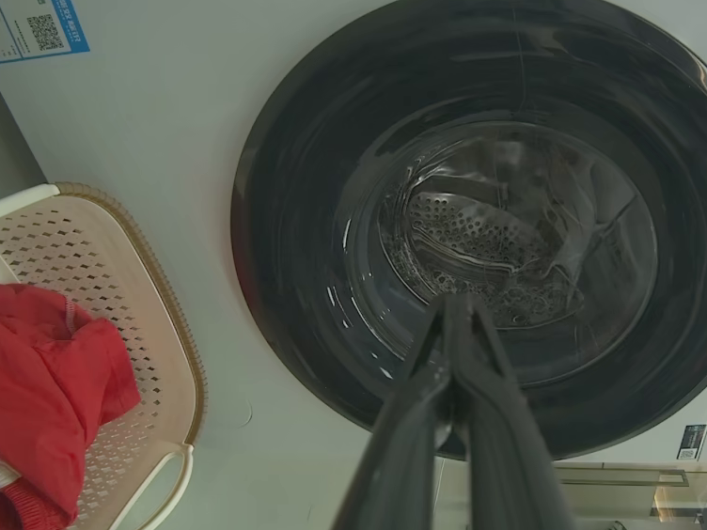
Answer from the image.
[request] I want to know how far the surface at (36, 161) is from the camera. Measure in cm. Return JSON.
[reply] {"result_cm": 54.2}
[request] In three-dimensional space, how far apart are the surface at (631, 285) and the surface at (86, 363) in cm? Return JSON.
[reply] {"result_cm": 52.5}
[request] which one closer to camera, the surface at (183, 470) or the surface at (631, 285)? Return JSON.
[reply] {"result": "surface at (631, 285)"}
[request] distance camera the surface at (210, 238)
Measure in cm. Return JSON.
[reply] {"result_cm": 50.7}
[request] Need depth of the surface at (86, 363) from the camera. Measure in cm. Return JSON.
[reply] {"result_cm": 48.0}
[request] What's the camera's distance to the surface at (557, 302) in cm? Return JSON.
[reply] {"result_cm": 45.9}
